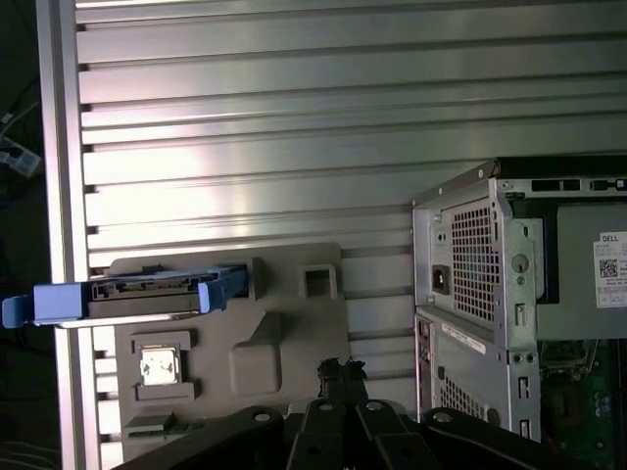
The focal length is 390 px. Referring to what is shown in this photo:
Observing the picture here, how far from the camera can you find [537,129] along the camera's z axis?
38.0 cm

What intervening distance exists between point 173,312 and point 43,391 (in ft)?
4.253

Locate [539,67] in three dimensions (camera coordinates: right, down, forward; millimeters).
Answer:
(225, -172, 382)

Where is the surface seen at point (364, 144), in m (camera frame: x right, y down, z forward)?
(0.050, -0.093, 0.377)

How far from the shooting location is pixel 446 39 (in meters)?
0.381

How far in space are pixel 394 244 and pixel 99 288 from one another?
255mm

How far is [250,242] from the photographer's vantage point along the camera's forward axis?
37.4cm

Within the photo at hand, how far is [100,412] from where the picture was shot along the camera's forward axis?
36.7cm

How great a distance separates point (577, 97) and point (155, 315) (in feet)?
1.412

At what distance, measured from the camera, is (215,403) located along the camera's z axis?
361mm

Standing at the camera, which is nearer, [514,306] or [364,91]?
[514,306]

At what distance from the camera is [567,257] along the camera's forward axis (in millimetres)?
217

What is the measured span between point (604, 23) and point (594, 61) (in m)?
0.039

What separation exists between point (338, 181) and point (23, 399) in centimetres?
133.6

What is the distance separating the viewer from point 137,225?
372 mm

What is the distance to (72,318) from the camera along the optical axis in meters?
0.211

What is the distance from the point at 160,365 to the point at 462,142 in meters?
0.356

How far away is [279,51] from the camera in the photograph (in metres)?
0.378

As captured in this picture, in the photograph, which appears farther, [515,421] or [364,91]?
[364,91]

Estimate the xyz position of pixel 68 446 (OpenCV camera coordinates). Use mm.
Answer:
(-233, 196, 364)

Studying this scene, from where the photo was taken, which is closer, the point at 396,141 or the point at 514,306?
the point at 514,306
